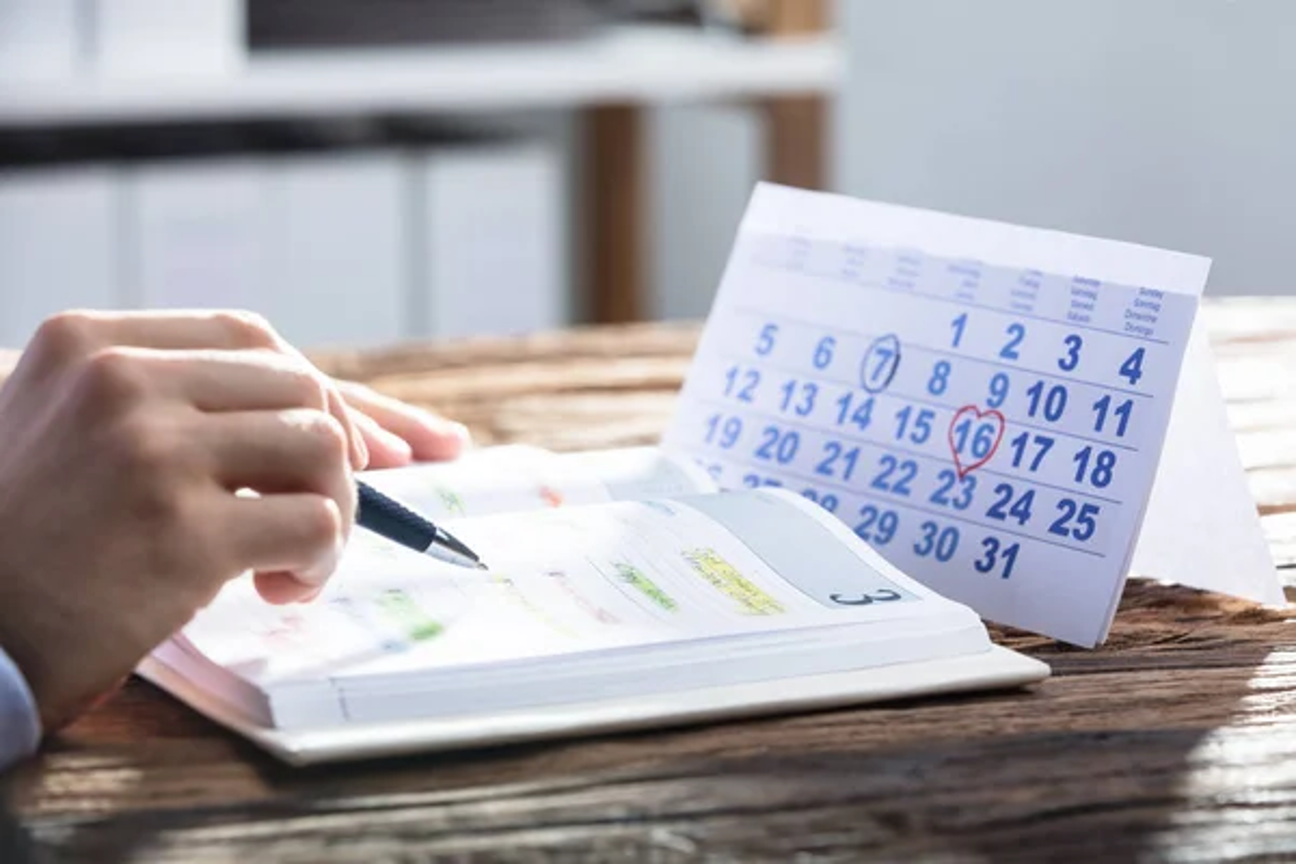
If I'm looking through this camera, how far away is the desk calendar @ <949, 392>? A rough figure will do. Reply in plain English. Measured from the camera, the desk calendar @ <949, 392> is 34 in away.
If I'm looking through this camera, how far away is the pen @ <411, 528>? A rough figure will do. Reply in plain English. Measured from the camera, the pen @ <411, 528> is 31 in away.
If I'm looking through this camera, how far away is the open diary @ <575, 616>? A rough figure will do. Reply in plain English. Measured from the camera, the open diary @ <575, 616> is 30 in away.
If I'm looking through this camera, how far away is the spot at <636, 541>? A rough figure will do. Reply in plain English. Measured from the camera, the spot at <636, 541> is 32 in away.
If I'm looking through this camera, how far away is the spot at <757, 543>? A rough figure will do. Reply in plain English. Measured from the camera, the spot at <757, 543> is 32 in away.
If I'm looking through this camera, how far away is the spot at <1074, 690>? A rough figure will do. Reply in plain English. Measured from the camera, the spot at <1074, 690> is 30 in away.
